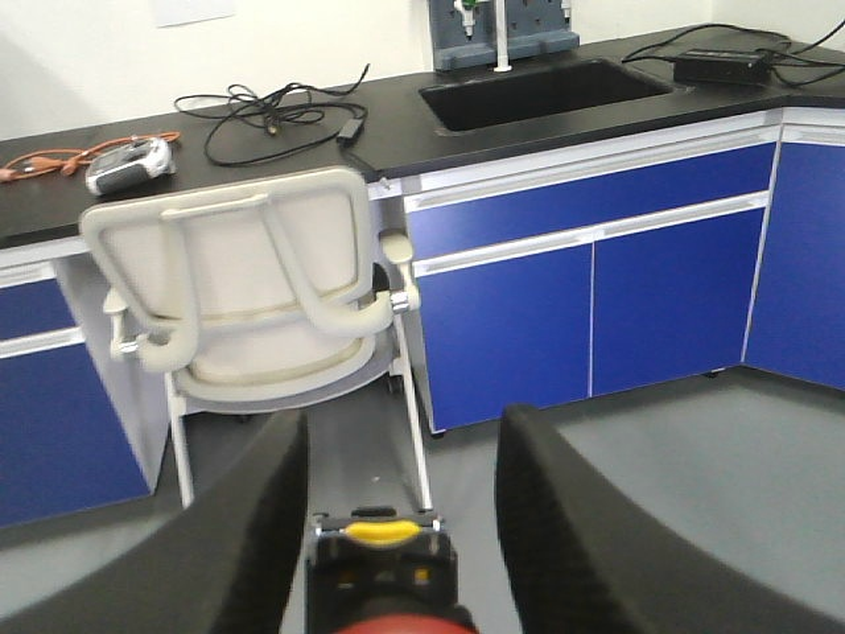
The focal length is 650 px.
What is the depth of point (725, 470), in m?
1.474
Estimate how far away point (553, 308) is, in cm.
148.0
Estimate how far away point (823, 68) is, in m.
1.393
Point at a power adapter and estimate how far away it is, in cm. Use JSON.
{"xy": [700, 65], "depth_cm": 143.0}
